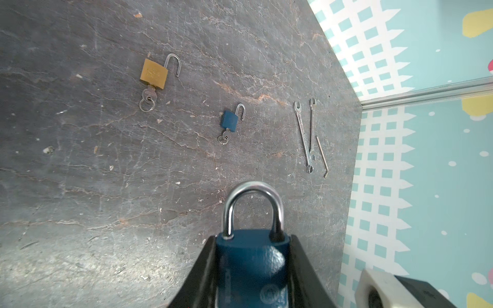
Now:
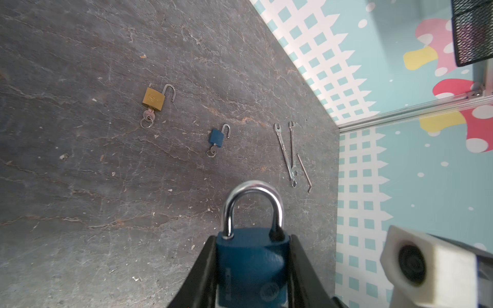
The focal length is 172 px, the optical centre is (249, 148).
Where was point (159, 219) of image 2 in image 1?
[166, 215]
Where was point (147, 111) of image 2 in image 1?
[146, 90]
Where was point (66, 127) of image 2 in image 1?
[46, 113]
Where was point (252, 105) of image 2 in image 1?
[270, 79]
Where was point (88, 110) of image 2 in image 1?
[73, 90]
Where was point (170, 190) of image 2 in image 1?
[178, 183]
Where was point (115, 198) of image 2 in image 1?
[115, 195]
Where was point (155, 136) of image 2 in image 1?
[159, 121]
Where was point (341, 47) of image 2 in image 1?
[383, 5]
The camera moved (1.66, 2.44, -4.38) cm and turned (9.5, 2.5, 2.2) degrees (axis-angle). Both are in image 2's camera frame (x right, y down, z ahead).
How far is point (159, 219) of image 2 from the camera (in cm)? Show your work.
Same point in image 1: (166, 215)
Lens distortion: small
Without the rotation = (166, 215) rotated by (-9.5, -2.5, -2.2) degrees = (152, 256)
Shift in y = 256 - 219 = 37 px
Pixels from centre = 256 - 148 = 108 px
Depth = (focal length * move down - pixels from centre * move ahead) / shift = (172 * 2.44 - 108 * (-4.38)) / 37 = (419.68 - (-473.04)) / 37 = 892.72 / 37 = 24.1 cm
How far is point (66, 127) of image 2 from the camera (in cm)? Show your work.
Same point in image 1: (46, 113)
Lens distortion: small
Without the rotation = (46, 113) rotated by (-9.5, -2.5, -2.2) degrees = (30, 149)
Shift in x = 30 - 66 = -36 px
Pixels from centre = 30 - 249 = -219 px
Depth = (focal length * move right - pixels from centre * move ahead) / shift = (172 * 1.66 - (-219) * (-4.38)) / (-36) = (285.52 - 959.22) / (-36) = -673.7 / (-36) = 18.7 cm
